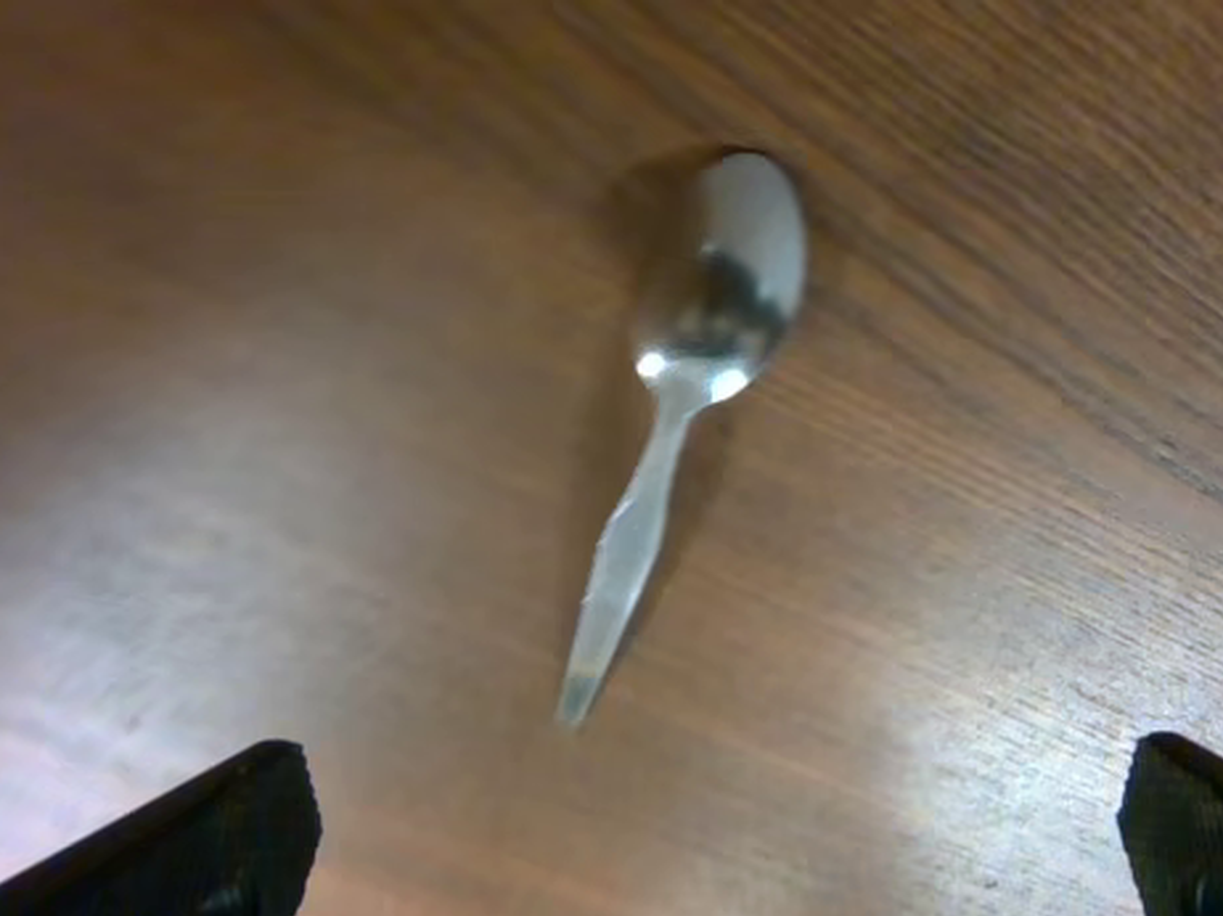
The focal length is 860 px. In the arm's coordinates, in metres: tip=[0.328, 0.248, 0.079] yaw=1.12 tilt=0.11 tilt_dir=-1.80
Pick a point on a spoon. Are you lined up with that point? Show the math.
Spoon: at (708, 340)
Going straight down, the gripper lands at: (768, 453)
Gap right in the image ≈ -0.010 m
Gap up in the image ≈ 0.026 m
Image right, in the arm's axes = (cos(yaw), sin(yaw)) = (cos(1.12), sin(1.12)) = (0.436, 0.900)
Image up, in the arm's axes = (-sin(yaw), cos(yaw)) = (-0.900, 0.436)
Move = gap right × image right + gap up × image up = -0.010 × (0.436, 0.900) + 0.026 × (-0.900, 0.436) = (-0.028, 0.002) m
Target = tip + move = (0.328, 0.248) + (-0.028, 0.002) = (0.300, 0.250) m
Length of the move = √((-0.028)² + 0.002²) = 0.028 m
Lined up (within 0.02 m)? 0.028 ≥ 0.02, so no
